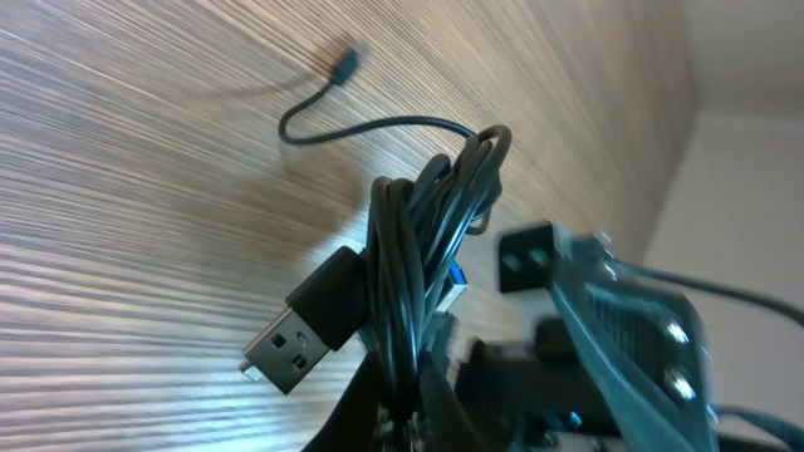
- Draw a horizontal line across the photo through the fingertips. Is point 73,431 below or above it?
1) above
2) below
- 2
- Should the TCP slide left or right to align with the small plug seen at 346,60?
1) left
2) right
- 1
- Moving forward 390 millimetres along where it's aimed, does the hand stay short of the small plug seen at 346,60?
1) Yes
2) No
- 2
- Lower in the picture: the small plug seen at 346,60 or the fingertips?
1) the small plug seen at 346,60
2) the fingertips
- 2
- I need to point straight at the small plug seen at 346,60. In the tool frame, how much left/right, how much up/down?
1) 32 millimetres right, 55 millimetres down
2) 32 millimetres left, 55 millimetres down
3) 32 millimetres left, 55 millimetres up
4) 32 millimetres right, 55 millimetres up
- 3
